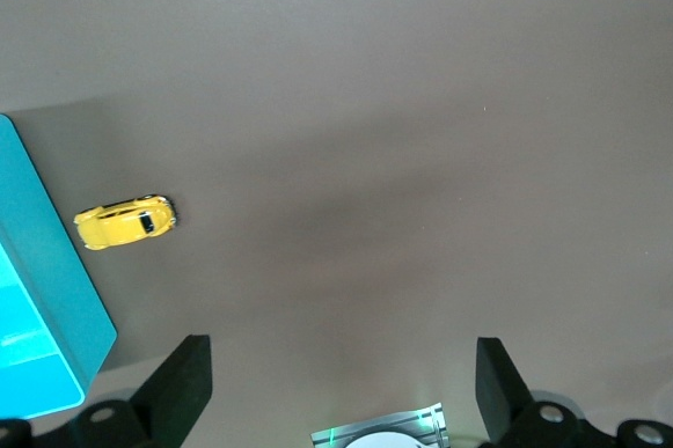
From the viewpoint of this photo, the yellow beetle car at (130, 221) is 49.0 cm away.
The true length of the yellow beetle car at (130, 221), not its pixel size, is 10.3 cm.
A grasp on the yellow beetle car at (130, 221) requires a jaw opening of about 4.6 cm.
